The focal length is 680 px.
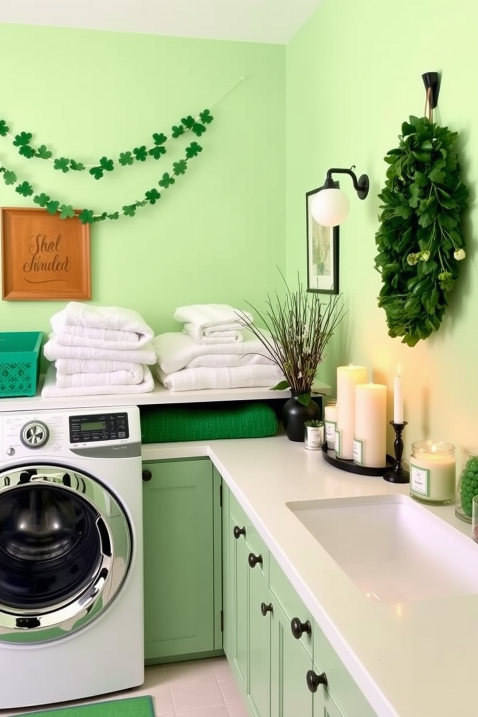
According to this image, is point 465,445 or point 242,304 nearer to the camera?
point 465,445

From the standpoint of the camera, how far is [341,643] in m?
1.17

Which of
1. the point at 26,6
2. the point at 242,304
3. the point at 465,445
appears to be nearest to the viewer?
the point at 465,445

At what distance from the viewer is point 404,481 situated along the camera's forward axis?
6.58 ft

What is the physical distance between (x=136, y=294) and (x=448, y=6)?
5.79 feet

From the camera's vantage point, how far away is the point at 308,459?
2.28 metres

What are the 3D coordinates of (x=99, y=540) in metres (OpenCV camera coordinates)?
(-0.47, 0.62, 2.32)

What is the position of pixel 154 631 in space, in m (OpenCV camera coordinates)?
(-0.31, 1.01, 2.53)

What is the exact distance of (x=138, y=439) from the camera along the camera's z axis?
232cm

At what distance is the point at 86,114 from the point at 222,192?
681mm

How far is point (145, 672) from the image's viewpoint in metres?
2.55

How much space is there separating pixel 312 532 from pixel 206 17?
2148 mm

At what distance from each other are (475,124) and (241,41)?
5.62 ft

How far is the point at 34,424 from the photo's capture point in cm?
223

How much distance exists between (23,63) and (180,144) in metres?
0.73

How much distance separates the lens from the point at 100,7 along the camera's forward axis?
2.72 meters

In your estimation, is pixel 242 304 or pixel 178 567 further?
pixel 242 304

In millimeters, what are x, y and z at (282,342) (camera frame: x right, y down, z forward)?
(157, -58, 2455)

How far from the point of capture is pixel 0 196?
114 inches

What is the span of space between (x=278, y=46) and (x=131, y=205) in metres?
1.00

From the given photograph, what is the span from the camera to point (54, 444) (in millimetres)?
2248

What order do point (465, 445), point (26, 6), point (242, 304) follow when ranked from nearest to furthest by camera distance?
point (465, 445), point (26, 6), point (242, 304)
